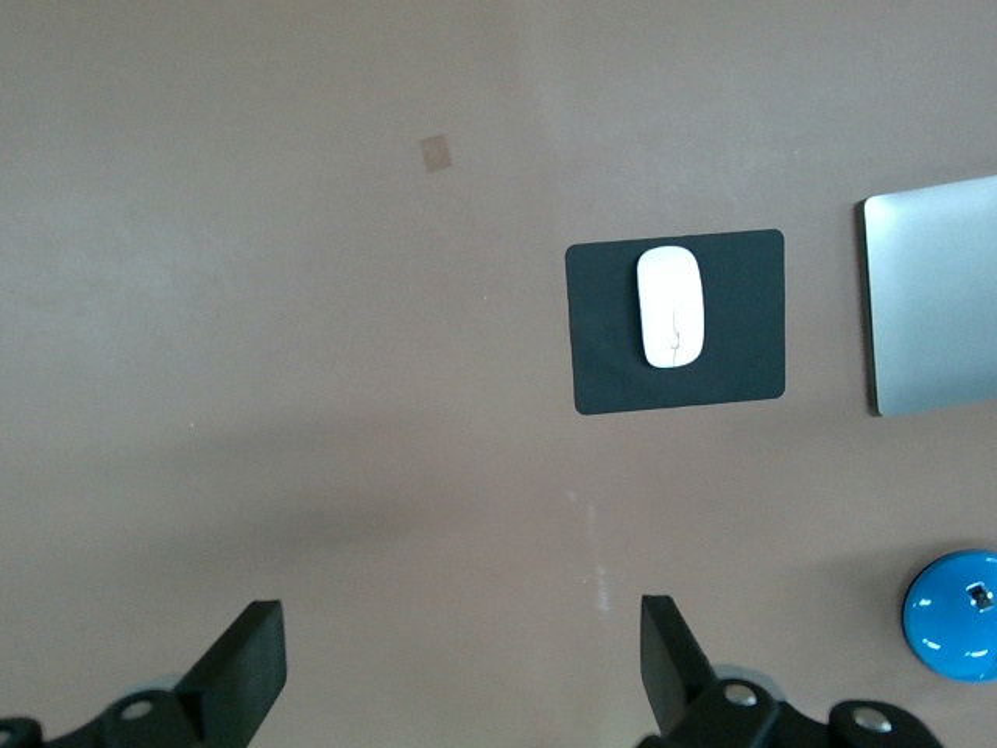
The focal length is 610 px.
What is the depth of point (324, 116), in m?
0.536
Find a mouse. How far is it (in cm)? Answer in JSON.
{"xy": [672, 304], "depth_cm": 56.3}
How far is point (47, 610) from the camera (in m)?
0.612
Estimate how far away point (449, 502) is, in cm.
60.1
